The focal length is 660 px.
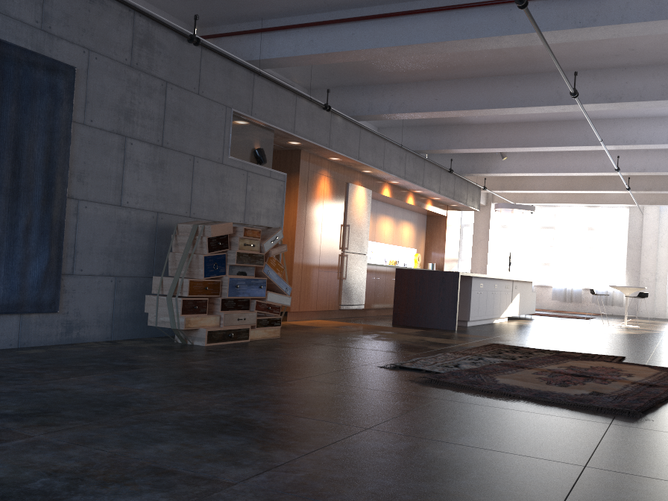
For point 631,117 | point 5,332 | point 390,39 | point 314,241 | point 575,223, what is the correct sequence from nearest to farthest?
1. point 5,332
2. point 390,39
3. point 314,241
4. point 631,117
5. point 575,223

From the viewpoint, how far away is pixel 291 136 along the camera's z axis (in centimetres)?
949

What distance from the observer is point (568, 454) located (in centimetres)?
311

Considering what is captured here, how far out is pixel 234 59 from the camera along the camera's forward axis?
26.3 ft

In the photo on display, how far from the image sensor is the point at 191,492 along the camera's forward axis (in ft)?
7.71

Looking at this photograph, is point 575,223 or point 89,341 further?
point 575,223

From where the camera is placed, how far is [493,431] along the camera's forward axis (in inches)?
139

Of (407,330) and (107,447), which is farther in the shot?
(407,330)

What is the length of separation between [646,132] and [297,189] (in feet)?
20.9

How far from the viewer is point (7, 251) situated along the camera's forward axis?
5.65 metres

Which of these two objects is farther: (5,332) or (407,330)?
(407,330)

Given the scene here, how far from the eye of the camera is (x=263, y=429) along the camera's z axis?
3.31 metres

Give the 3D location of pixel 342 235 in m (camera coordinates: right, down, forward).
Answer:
(0.16, -0.27, 11.80)

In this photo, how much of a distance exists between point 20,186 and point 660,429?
5203mm

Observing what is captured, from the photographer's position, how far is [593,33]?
6743 mm

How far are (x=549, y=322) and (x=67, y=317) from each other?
11.4m

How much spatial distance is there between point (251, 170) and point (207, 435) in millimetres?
5744

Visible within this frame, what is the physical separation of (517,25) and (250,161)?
146 inches

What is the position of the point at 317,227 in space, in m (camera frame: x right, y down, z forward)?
(-0.26, -0.39, 11.04)

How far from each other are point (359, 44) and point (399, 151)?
4.85 m

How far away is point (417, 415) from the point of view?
3.83 meters

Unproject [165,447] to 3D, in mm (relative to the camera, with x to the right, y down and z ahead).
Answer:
(-728, 858, 2909)

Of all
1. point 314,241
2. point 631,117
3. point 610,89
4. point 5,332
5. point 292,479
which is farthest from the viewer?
point 631,117
